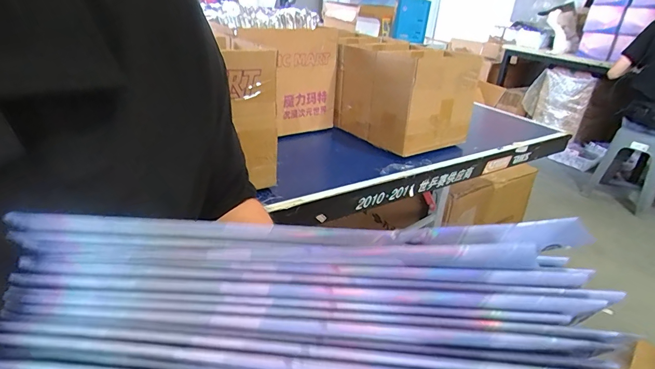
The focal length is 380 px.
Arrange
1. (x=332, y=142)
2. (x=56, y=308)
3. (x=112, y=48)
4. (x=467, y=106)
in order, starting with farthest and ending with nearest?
(x=332, y=142) → (x=467, y=106) → (x=112, y=48) → (x=56, y=308)

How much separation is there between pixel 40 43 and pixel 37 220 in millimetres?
83

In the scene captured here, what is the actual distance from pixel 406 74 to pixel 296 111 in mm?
262

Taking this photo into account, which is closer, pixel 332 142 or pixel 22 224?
pixel 22 224

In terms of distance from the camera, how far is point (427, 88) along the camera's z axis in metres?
0.772

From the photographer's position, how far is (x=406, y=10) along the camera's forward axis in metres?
1.204

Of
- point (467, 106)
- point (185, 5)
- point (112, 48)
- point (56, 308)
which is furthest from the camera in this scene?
point (467, 106)

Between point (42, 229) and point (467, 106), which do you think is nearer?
point (42, 229)

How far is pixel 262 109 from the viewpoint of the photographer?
57.9 centimetres

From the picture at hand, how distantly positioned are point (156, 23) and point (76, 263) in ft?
0.508

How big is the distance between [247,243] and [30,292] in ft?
0.254

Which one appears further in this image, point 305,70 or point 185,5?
point 305,70

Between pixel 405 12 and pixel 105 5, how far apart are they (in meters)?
1.176

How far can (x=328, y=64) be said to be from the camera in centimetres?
86.6

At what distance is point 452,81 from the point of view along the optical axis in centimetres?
79.9

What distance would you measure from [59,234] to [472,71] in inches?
32.97

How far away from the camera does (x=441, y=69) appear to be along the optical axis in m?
0.812

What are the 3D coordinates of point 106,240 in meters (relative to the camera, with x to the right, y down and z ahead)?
(-0.072, 0.018, 0.126)

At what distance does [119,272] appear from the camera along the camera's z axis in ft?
0.395

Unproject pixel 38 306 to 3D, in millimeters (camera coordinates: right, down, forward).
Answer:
(-93, 39, 124)

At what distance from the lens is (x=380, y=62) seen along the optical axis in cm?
79.3

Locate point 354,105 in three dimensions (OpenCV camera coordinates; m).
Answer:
(0.062, -0.181, 0.877)

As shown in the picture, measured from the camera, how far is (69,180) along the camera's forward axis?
0.184 meters
